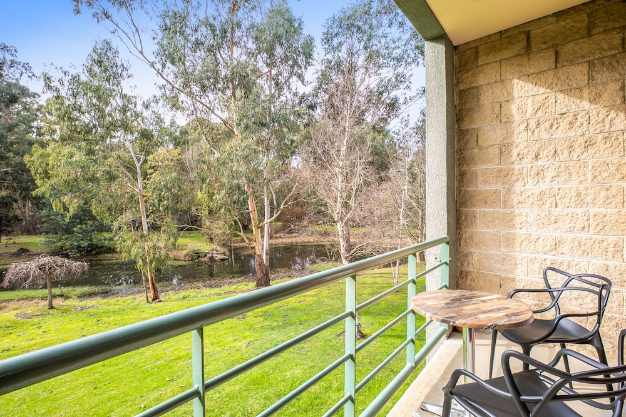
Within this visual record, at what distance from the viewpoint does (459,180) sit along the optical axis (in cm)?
242

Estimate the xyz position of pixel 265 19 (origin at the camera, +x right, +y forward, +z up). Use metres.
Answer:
(-1.79, 12.54, 7.09)

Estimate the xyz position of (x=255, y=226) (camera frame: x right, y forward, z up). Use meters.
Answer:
(-2.05, 12.02, -0.65)

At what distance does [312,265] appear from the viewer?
11891 millimetres

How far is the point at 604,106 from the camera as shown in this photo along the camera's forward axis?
1.91m

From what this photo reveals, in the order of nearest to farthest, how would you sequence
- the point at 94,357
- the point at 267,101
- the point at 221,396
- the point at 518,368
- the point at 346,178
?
the point at 94,357 → the point at 518,368 → the point at 221,396 → the point at 346,178 → the point at 267,101

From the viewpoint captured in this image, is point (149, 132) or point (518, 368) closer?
point (518, 368)

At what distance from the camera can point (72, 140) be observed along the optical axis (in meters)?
10.0

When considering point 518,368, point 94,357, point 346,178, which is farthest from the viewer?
point 346,178

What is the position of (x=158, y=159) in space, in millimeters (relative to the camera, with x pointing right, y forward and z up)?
(-5129, 11102, 1637)

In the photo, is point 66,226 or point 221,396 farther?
point 66,226

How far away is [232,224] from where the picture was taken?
11828mm

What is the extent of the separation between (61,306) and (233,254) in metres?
5.47

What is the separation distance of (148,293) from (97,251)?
2.22m

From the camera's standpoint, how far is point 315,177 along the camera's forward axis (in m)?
9.90

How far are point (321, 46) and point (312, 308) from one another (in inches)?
365

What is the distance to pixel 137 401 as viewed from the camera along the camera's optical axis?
7.93m

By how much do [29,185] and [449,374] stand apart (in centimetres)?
1276

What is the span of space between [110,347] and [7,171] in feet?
42.2

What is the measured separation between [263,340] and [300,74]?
9.19 m

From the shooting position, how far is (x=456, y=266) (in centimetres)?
244

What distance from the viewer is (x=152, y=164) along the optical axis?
1109 centimetres
